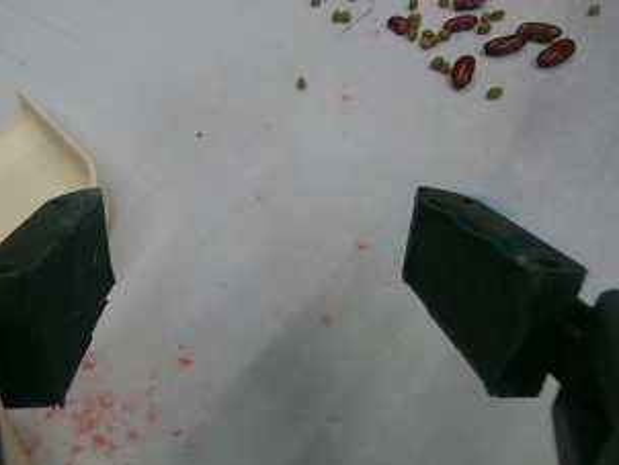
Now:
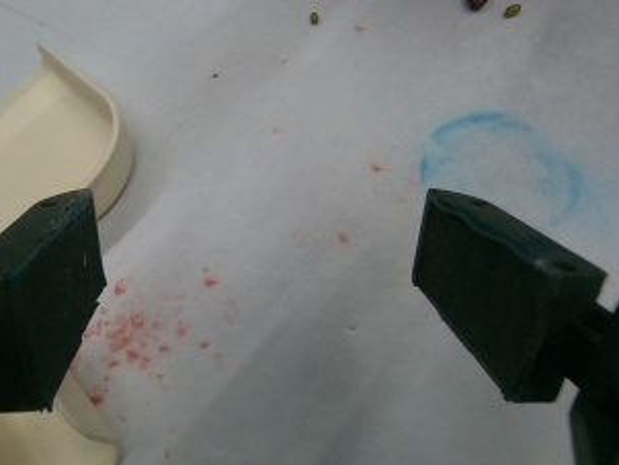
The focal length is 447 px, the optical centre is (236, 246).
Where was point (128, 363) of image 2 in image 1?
[91, 450]
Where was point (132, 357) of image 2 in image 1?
[96, 443]
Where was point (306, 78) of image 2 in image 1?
[291, 145]
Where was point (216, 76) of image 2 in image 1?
[200, 136]
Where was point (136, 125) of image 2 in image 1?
[114, 182]
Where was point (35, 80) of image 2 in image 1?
[11, 126]
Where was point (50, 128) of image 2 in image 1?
[23, 178]
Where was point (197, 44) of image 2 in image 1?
[182, 100]
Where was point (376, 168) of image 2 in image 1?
[360, 247]
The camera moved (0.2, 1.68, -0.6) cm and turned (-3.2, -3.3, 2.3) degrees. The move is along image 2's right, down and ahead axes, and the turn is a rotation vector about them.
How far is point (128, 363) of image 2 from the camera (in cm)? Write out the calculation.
Same point in image 1: (91, 450)
Lens distortion: small
With the camera's turn undone = (91, 450) rotated by (3.2, 3.3, -2.3) degrees = (129, 422)
Disparity in y = 422 - 363 = 59 px
Pixels from centre = 422 - 246 = 176 px
Depth = (focal length * move down - pixels from centre * move ahead) / disparity = (447 * 1.68 - 176 * (-0.6)) / 59 = (750.96 - (-105.6)) / 59 = 856.56 / 59 = 14.5 cm
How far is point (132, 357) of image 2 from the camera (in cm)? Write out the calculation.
Same point in image 1: (96, 443)
Lens distortion: small
With the camera's turn undone = (96, 443) rotated by (3.2, 3.3, -2.3) degrees = (134, 416)
Disparity in y = 416 - 357 = 59 px
Pixels from centre = 416 - 246 = 170 px
Depth = (focal length * move down - pixels from centre * move ahead) / disparity = (447 * 1.68 - 170 * (-0.6)) / 59 = (750.96 - (-102)) / 59 = 852.96 / 59 = 14.5 cm
